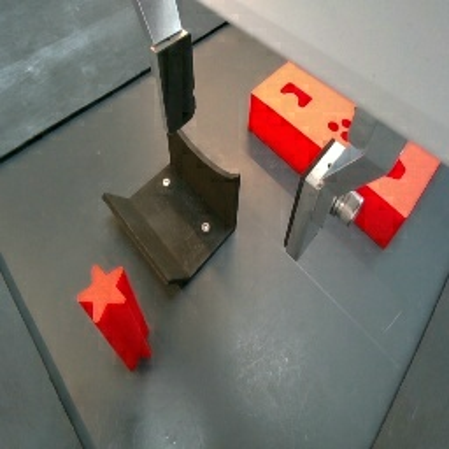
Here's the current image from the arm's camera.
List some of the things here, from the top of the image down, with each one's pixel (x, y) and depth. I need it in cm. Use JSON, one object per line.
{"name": "red rectangular box", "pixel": [292, 111], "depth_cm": 36.8}
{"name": "black plastic holder", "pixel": [188, 209], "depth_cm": 34.7}
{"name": "red star-shaped block", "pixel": [109, 302], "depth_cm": 19.4}

